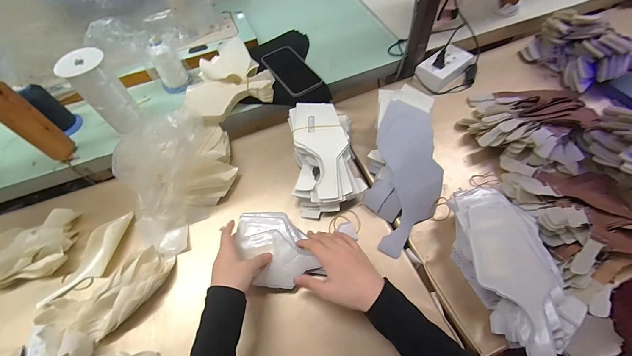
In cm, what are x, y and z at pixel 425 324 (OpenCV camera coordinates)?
(14.2, 19.1, 37.3)

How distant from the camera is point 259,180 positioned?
0.56 meters

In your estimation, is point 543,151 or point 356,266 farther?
point 543,151

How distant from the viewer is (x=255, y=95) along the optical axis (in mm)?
599

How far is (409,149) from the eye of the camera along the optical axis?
0.50 meters

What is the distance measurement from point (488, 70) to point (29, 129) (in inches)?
37.38

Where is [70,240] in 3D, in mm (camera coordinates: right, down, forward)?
(-423, 108, 492)

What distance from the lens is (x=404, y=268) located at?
0.47m

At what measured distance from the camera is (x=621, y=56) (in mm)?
577

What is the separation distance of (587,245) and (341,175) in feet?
1.22

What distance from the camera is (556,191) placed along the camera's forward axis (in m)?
0.45

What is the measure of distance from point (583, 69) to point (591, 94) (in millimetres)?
58

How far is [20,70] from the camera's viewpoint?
563 millimetres

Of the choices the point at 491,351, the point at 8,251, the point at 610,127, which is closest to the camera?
the point at 491,351

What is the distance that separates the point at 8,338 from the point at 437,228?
690 millimetres

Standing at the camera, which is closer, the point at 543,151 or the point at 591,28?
the point at 543,151

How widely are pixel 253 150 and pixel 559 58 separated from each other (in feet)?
2.38

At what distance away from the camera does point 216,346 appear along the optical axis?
1.098 feet

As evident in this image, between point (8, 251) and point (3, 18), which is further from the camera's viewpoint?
point (3, 18)

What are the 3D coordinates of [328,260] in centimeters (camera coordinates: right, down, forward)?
(1.7, 11.8, 41.0)

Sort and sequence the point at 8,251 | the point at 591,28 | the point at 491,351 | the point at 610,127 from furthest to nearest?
the point at 591,28 → the point at 610,127 → the point at 8,251 → the point at 491,351

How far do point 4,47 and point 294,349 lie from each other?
756 millimetres

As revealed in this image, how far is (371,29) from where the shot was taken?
0.74 meters
